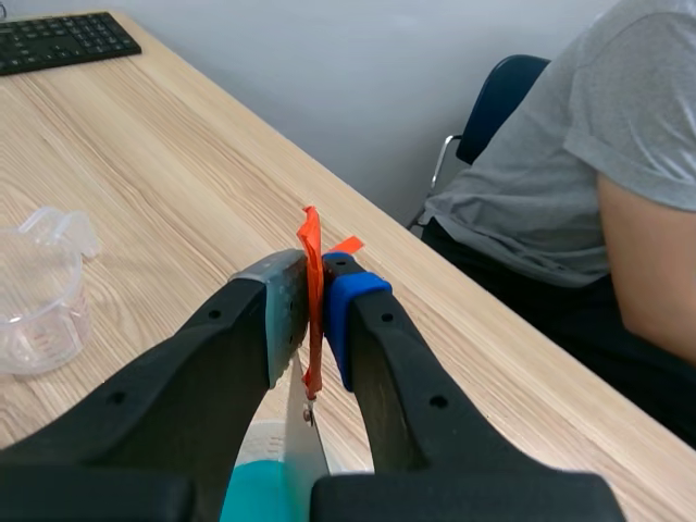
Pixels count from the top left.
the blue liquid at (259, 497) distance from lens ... 29 cm
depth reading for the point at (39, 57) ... 58 cm
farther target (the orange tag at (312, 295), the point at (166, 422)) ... the orange tag at (312, 295)
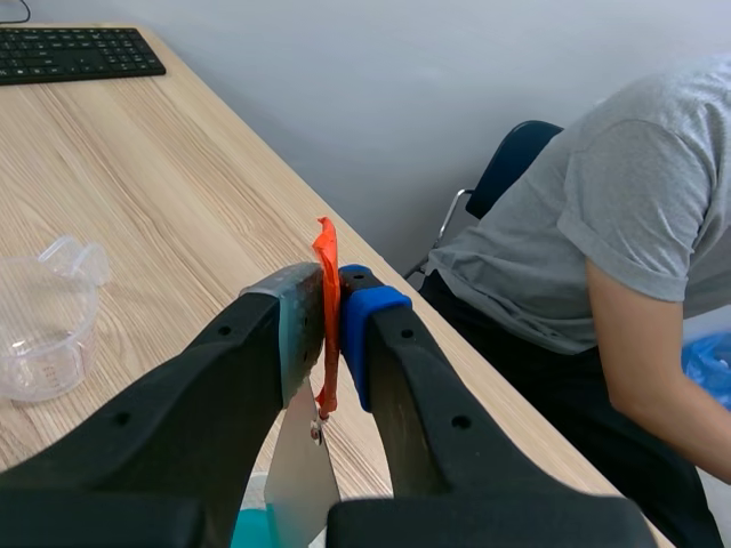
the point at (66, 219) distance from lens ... 47 cm
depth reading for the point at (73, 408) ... 36 cm
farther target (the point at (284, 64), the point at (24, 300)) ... the point at (284, 64)
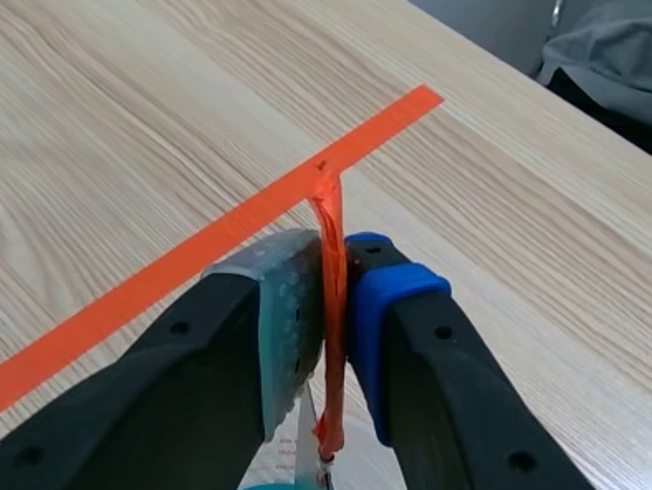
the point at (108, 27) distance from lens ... 44 cm
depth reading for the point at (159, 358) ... 8 cm
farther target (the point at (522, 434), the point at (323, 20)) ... the point at (323, 20)
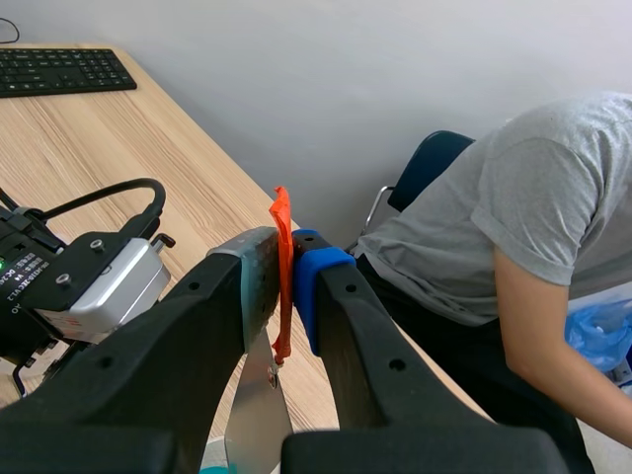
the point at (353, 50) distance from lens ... 81 cm
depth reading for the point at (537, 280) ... 56 cm
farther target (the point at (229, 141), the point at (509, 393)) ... the point at (229, 141)
